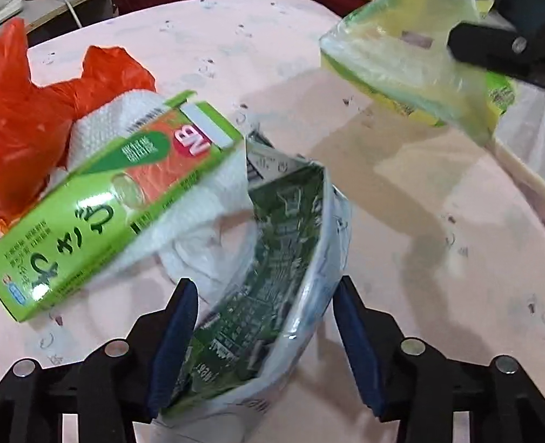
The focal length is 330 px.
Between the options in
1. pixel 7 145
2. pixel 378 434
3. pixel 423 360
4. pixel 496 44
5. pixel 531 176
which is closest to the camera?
pixel 423 360

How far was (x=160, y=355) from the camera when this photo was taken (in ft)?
0.25

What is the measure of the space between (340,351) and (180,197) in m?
0.12

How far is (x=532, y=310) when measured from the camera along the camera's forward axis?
0.556 feet

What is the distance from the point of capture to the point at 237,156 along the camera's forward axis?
0.610 feet

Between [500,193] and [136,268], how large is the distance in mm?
267

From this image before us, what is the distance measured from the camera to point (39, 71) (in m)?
0.28

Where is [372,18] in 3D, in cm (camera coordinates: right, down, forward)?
(4.9, -9.6, 13.3)

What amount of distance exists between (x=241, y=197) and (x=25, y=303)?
0.13 m

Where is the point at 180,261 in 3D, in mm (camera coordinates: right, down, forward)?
(-49, 22, 172)

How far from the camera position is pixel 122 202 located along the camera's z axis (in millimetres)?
158

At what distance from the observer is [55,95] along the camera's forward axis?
14.7cm

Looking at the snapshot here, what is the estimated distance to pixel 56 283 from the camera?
0.458 feet

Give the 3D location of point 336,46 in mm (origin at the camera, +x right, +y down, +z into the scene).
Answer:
(30, -80, 136)

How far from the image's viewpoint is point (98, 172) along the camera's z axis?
6.18 inches

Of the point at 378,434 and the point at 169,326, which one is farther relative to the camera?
the point at 378,434

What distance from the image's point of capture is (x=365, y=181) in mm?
217

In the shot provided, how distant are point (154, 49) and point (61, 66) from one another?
11.0cm

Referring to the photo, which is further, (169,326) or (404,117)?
(404,117)

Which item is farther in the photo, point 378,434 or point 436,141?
point 436,141

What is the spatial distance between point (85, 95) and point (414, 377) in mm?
218

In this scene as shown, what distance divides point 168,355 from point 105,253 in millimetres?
93

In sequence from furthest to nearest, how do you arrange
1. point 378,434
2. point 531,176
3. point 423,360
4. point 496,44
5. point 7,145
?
1. point 531,176
2. point 378,434
3. point 7,145
4. point 496,44
5. point 423,360
